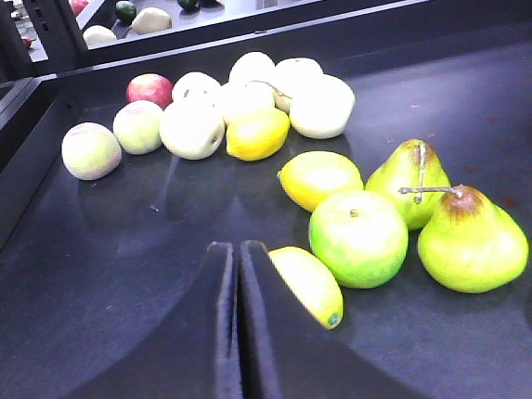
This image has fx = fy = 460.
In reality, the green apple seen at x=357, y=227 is 7.7 centimeters wide.
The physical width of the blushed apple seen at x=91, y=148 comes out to 7.4 centimeters.
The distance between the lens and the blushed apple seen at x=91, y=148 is 60.5 centimeters.
